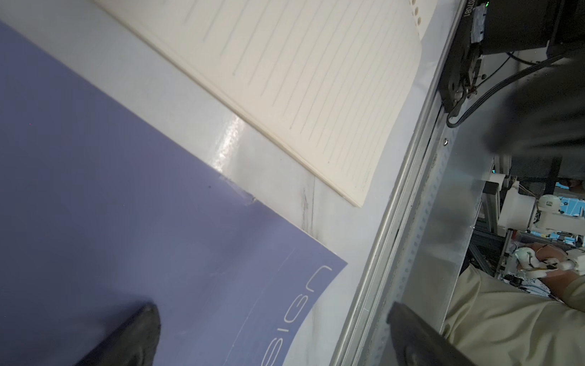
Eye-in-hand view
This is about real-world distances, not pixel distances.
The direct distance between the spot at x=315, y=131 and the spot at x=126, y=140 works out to 98 millimetres.
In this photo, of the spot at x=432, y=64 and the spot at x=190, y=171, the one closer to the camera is the spot at x=190, y=171.
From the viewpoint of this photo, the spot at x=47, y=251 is 68 millimetres away.
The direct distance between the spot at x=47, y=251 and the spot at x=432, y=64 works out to 318 millimetres.
